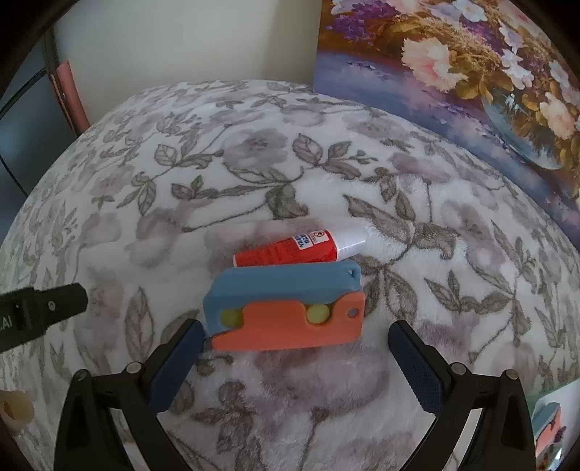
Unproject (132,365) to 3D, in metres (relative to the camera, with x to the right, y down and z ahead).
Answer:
(-0.063, 0.043, 0.062)

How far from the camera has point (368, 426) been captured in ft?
0.275

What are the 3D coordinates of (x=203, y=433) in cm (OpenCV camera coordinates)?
(-4.7, 9.3, 8.1)

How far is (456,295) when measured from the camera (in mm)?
116

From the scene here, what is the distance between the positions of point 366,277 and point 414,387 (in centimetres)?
6.7

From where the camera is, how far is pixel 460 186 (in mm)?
166

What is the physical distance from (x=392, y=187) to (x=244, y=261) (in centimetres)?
12.7

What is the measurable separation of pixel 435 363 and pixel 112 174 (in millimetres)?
314

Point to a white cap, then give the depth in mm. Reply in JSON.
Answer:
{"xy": [349, 240], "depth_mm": 122}

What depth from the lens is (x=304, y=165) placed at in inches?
6.65

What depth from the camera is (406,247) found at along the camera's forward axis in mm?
132

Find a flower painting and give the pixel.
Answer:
(453, 62)

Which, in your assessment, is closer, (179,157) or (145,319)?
(145,319)

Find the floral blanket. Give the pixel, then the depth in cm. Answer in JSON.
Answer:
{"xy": [254, 163], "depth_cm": 17.0}

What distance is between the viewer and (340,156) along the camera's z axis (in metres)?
0.176

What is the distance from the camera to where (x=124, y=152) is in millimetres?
200

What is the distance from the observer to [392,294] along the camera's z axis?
0.118 meters

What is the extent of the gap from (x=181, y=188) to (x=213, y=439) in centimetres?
17.5

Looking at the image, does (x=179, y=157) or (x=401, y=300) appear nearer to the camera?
(x=401, y=300)
